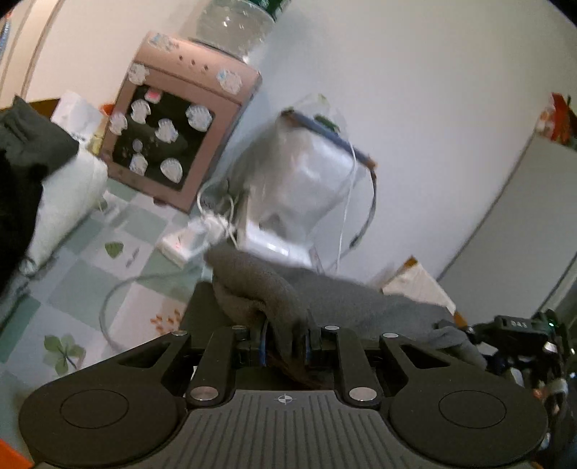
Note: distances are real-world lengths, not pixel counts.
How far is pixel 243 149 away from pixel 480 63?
955 mm

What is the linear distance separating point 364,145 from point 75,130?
2.643ft

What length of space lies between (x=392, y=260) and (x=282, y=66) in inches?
31.49

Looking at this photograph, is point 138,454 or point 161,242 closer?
point 138,454

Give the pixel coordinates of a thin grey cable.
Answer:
(101, 314)

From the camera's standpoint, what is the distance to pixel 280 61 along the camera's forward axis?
63.3 cm

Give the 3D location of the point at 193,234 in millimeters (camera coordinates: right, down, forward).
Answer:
(-151, -28, 432)

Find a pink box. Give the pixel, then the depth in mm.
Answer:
[176, 134], 501 mm

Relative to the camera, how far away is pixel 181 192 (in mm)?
562

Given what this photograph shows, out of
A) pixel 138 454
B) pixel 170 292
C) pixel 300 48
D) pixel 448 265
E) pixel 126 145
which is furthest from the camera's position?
pixel 448 265

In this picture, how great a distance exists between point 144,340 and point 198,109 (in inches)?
17.50

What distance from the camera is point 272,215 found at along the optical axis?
51.0cm

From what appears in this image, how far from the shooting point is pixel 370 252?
98.2cm

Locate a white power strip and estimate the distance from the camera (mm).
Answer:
(187,240), 426 mm

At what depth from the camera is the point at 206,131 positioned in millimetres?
506

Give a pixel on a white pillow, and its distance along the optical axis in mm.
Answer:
[64, 202], 265 mm

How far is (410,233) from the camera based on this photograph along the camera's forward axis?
0.960m

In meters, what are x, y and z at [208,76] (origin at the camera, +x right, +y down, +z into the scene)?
(-0.154, -0.352, 0.446)

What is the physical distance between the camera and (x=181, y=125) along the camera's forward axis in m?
0.493

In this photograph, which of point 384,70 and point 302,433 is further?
point 384,70

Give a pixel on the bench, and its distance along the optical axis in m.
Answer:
[83,285], 0.279 m

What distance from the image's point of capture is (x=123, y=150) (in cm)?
49.9
